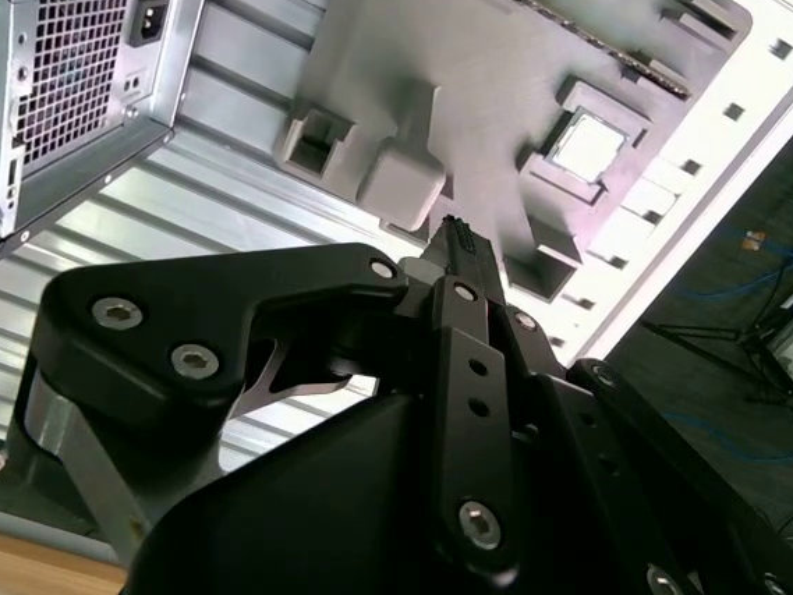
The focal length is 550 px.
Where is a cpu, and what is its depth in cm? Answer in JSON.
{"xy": [586, 148], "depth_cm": 33.5}
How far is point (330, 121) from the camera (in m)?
0.335
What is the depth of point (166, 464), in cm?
7.4
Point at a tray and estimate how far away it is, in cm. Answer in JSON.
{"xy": [434, 43], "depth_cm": 31.9}
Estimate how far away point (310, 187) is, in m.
0.376
